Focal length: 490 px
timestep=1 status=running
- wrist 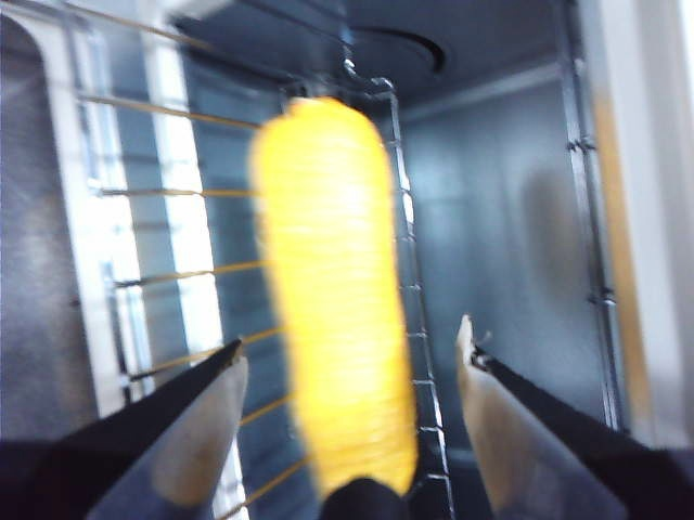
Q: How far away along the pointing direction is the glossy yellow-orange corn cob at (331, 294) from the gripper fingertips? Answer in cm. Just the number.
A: 1.3
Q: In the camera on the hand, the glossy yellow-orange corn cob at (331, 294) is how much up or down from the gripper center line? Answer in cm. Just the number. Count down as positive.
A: -1.2
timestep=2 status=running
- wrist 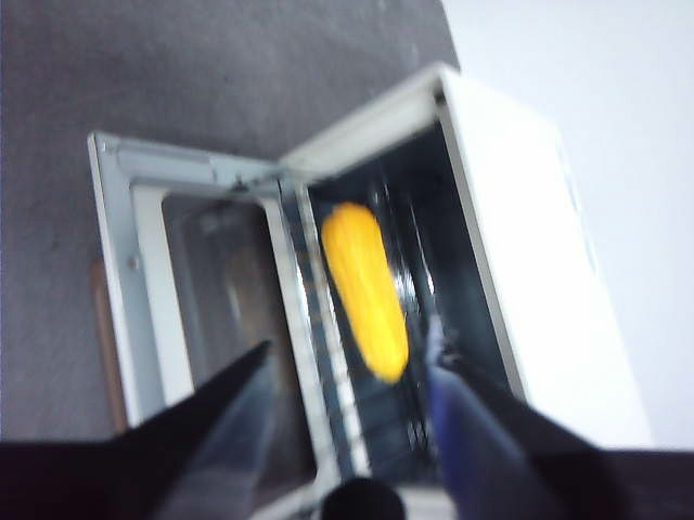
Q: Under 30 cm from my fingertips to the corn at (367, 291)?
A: Yes
